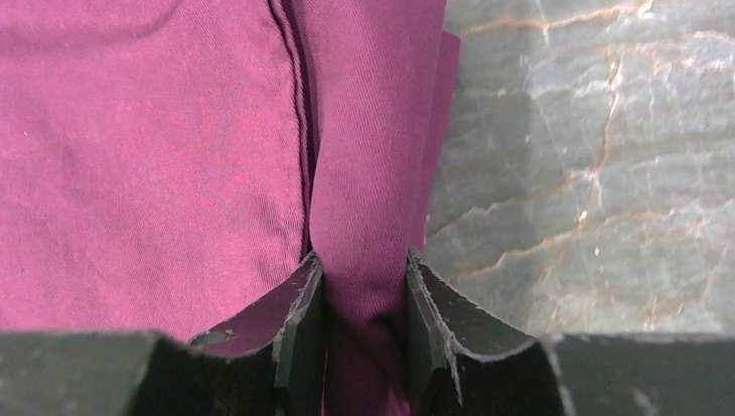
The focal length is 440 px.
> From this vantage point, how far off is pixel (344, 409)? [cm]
~12.4 centimetres
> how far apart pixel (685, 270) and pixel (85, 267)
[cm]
~26.3 centimetres
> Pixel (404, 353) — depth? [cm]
~12.4 centimetres
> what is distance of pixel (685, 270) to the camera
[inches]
~6.2 inches
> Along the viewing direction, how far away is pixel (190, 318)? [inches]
~7.8 inches
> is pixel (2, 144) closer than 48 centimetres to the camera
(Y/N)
Y
